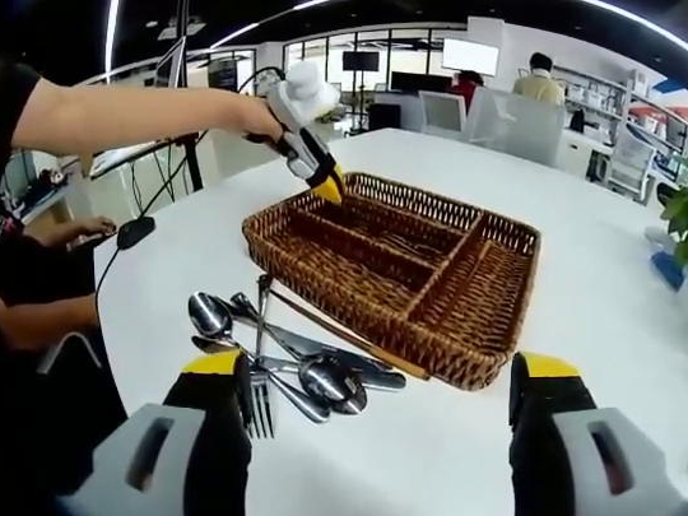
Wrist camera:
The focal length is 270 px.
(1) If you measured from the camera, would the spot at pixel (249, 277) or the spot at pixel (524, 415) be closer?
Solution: Looks like the spot at pixel (524, 415).
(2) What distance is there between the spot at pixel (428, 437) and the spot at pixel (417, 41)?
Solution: Best guess: 559.1cm.
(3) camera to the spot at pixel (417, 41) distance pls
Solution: Roughly 369.3cm from the viewpoint.
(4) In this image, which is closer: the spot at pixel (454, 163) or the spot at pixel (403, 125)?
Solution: Should be the spot at pixel (454, 163).
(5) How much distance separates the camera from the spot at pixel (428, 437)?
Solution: The spot at pixel (428, 437) sits about 17.2cm away.
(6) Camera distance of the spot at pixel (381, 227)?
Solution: I'd estimate 40.1cm.
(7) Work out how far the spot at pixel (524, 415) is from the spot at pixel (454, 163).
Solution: Around 75.6cm.
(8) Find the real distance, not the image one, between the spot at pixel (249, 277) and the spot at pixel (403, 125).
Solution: Best guess: 403.9cm.
